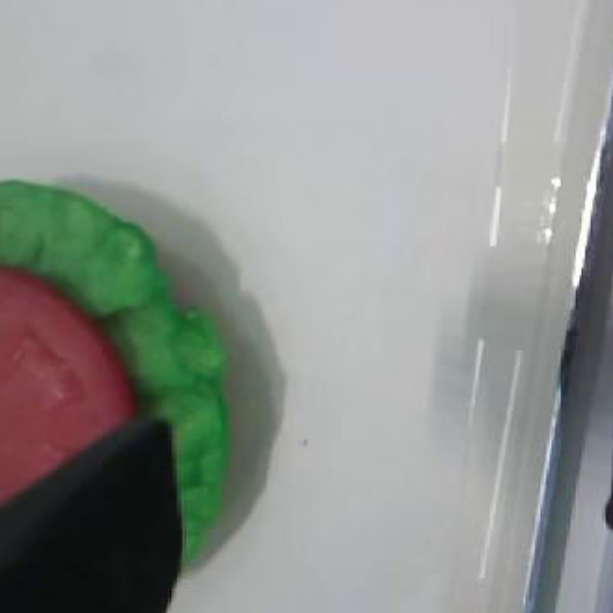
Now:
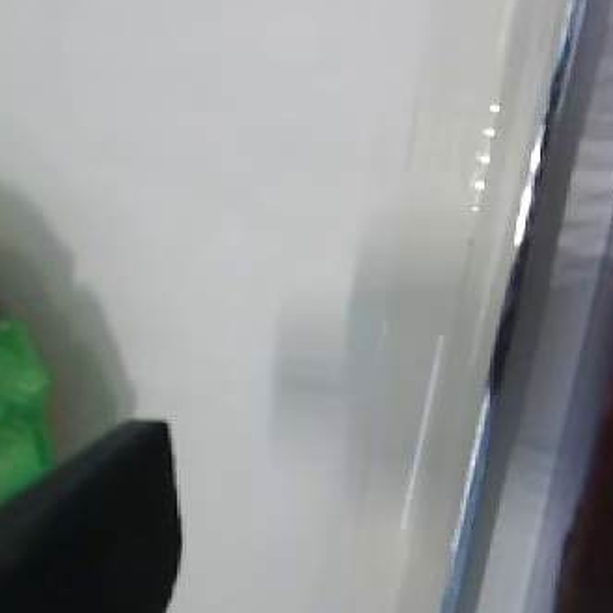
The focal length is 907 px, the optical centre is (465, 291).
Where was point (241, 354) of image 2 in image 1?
[366, 343]
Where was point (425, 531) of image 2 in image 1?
[517, 490]
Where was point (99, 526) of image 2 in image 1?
on the gripper
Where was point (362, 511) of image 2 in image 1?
[464, 473]
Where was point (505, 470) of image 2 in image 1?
[582, 438]
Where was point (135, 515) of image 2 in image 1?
on the gripper
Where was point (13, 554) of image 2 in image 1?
on the gripper
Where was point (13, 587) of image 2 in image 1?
on the gripper
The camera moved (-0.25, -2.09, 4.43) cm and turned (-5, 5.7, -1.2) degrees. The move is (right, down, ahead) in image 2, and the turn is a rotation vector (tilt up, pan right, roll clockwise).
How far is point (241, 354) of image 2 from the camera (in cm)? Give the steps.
In image 1: (366, 343)
Lens distortion: small
Without the rotation = (366, 343) rotated by (5, -5.7, 1.2) degrees = (273, 261)
Shift in y = 261 − 354 = -93 px
Pixels from centre = 261 − 291 = -30 px
Depth = (focal length × move down − pixels from centre × move ahead) / shift = (907 × (-2.09) − (-30) × 4.43) / (-93) = (-1895.63 − (-132.9)) / (-93) = -1762.73 / (-93) = 19.0 cm
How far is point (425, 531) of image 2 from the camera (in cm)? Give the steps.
In image 1: (517, 490)
Lens distortion: small
Without the rotation = (517, 490) rotated by (5, -5.7, 1.2) degrees = (423, 408)
Shift in y = 408 − 531 = -123 px
Pixels from centre = 408 − 291 = 117 px
Depth = (focal length × move down − pixels from centre × move ahead) / shift = (907 × (-2.09) − 117 × 4.43) / (-123) = (-1895.63 − 518.31) / (-123) = -2413.94 / (-123) = 19.6 cm
